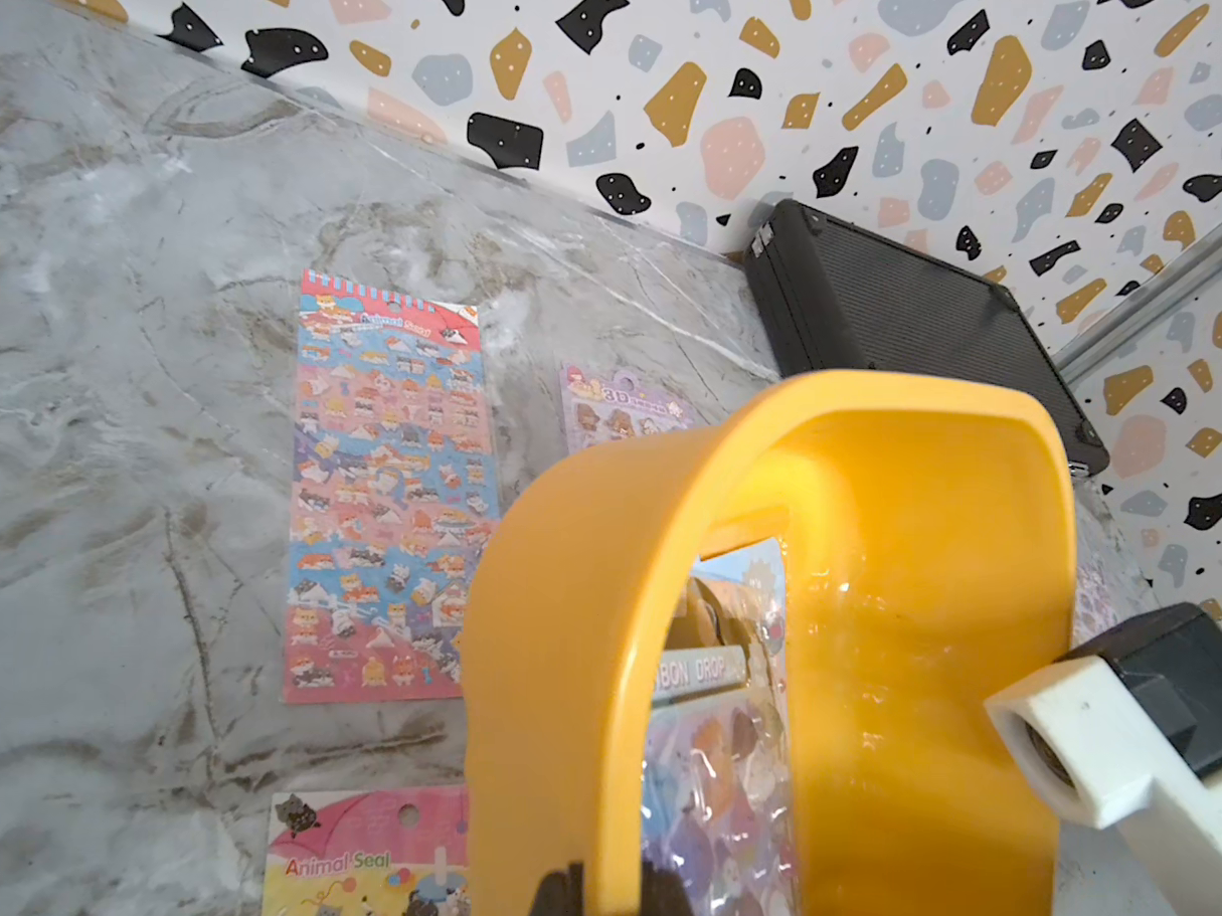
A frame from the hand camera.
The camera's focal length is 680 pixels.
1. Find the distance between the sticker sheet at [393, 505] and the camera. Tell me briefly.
0.310 m from the camera.
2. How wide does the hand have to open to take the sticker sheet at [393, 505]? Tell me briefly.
Looks like 0.091 m.
